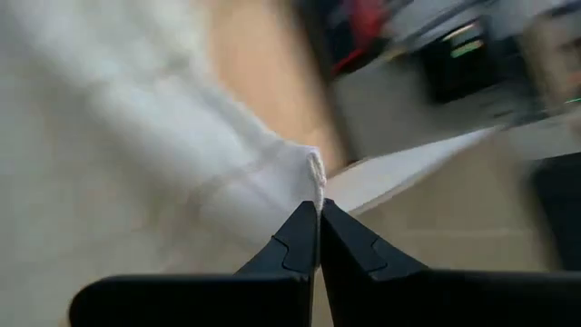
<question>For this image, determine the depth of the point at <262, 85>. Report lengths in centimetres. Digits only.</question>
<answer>47.4</answer>
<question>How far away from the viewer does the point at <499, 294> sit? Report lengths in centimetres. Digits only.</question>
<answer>3.4</answer>
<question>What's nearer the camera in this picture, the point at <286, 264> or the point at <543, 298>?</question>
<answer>point at <543, 298></answer>
